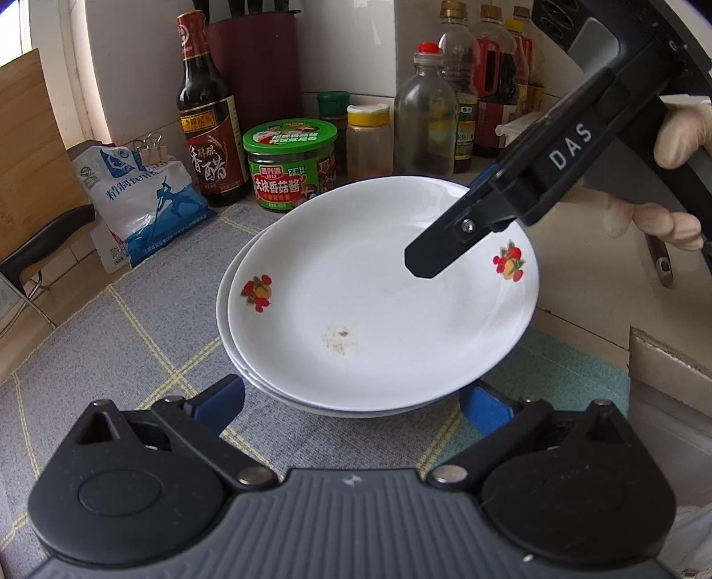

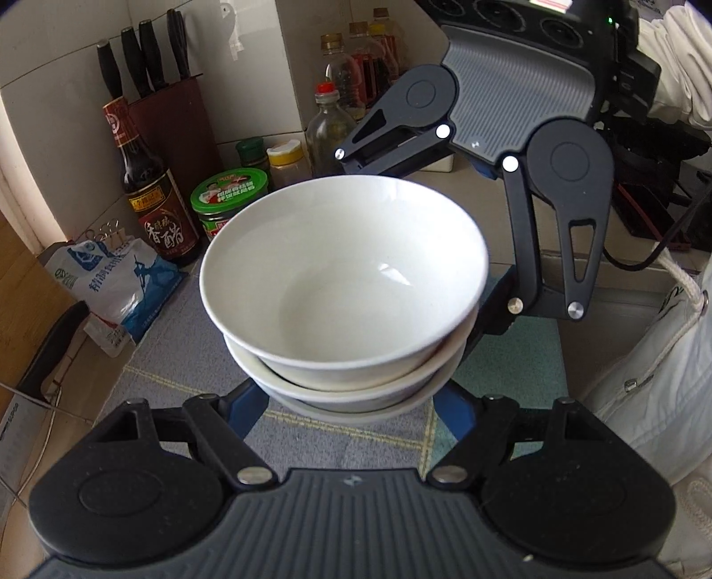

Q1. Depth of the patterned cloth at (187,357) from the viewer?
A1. 30.1 cm

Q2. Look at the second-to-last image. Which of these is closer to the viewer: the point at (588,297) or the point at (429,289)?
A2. the point at (429,289)

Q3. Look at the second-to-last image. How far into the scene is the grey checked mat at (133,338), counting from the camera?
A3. 22.3 cm

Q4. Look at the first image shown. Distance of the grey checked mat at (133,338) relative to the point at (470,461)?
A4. 25.7 cm

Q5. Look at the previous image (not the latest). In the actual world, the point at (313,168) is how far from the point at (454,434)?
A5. 27.5 cm

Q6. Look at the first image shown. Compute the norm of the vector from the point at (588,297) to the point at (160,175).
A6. 44.5 cm

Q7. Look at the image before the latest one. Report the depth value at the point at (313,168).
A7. 31.8 cm

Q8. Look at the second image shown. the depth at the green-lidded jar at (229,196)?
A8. 36.4 cm

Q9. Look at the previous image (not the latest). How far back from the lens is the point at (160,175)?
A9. 30.7 cm

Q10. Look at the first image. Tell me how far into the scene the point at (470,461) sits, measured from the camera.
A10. 6.4 cm

